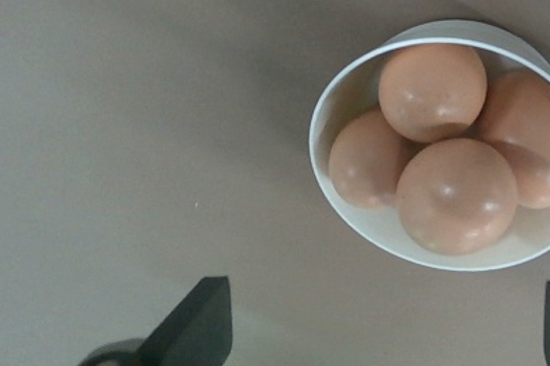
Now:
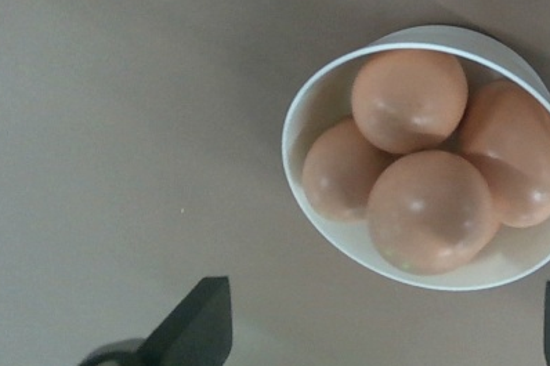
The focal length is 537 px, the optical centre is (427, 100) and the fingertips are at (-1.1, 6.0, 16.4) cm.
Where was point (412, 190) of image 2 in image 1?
[443, 176]
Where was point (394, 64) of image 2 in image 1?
[420, 58]
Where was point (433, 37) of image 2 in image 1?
[453, 32]
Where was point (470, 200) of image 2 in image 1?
[499, 184]
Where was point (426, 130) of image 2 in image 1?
[451, 119]
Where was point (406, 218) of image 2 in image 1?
[438, 203]
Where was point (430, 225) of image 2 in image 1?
[461, 209]
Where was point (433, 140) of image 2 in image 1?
[457, 128]
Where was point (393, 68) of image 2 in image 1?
[419, 62]
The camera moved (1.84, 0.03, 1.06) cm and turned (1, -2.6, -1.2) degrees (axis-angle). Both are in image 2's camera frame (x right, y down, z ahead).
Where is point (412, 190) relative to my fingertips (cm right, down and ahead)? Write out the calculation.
Same point in image 1: (443, 176)
Lens distortion: small
Corrected for the turn = (443, 176) rotated by (-1, 2.6, 1.2) degrees = (466, 186)
Shift in x = 466 - 412 = 54 px
Pixels from centre = 466 - 427 = 39 px
Depth = (focal length * move right - pixels from centre * move ahead) / shift = (537 * 1.84 - 39 * 1.06) / 54 = (988.08 - 41.34) / 54 = 946.74 / 54 = 17.5 cm
Right of the camera = (x - centre x) * depth / focal length = (412 - 427) * 17.5 / 537 = -0.5 cm
Down from the camera = (y - centre y) * depth / focal length = (190 - 100) * 17.5 / 537 = 2.9 cm
Offset = (right, down, depth) - fingertips = (-0.5, 2.9, 17.5) - (-1.1, 6.0, 16.4) = (0.6, -3.1, 1.1) cm
Between the fingers? no
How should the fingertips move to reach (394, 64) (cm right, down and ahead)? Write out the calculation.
Same point in image 1: (420, 58)
Lens distortion: small
Corrected for the turn = (420, 58) rotated by (-1, 2.6, 1.2) degrees = (445, 68)
Shift in x = 445 - 394 = 51 px
Pixels from centre = 445 - 427 = 18 px
Depth = (focal length * move right - pixels from centre * move ahead) / shift = (537 * 1.84 - 18 * 1.06) / 51 = (988.08 - 19.08) / 51 = 969 / 51 = 19.0 cm
Right of the camera = (x - centre x) * depth / focal length = (394 - 427) * 19.0 / 537 = -1.2 cm
Down from the camera = (y - centre y) * depth / focal length = (64 - 100) * 19.0 / 537 = -1.3 cm
Offset = (right, down, depth) - fingertips = (-1.2, -1.3, 19.0) - (-1.1, 6.0, 16.4) = (-0.1, -7.3, 2.6) cm
Between the fingers? no
